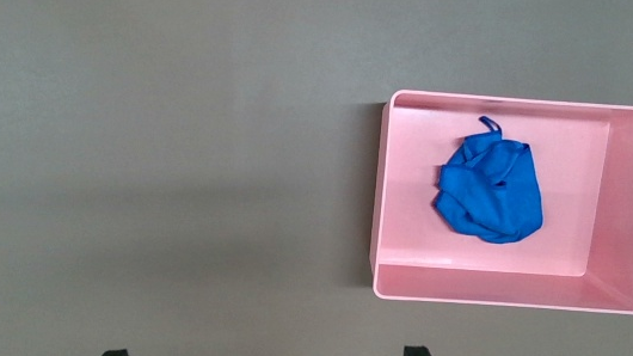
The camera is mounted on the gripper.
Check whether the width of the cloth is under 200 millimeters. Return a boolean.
True
